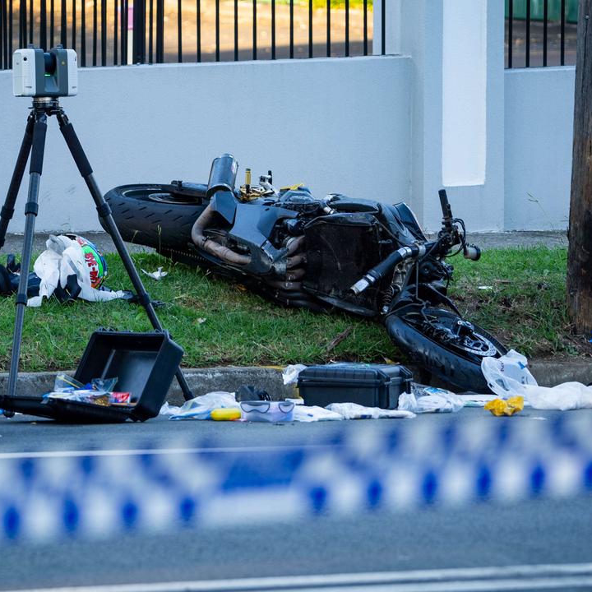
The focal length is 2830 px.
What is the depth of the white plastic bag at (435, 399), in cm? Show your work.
Opposite edges: (398, 404), (463, 401)
Physical size ≈ 35.5 cm
Size in the image = √((463 - 398)² + (404 - 401)²) = 65 px
Depth = focal length · physical size / size in the image = 2830 · 35.5 / 65 = 1545.6 cm
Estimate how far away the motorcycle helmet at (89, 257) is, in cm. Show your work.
Opposite edges: (73, 234), (100, 287)
Physical size ≈ 40.6 cm
Size in the image = √((100 - 73)² + (287 - 234)²) = 59 px
Depth = focal length · physical size / size in the image = 2830 · 40.6 / 59 = 1947.4 cm
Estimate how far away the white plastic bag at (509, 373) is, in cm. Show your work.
Opposite edges: (506, 353), (525, 396)
Physical size ≈ 26.8 cm
Size in the image = √((525 - 506)² + (396 - 353)²) = 47 px
Depth = focal length · physical size / size in the image = 2830 · 26.8 / 47 = 1613.7 cm
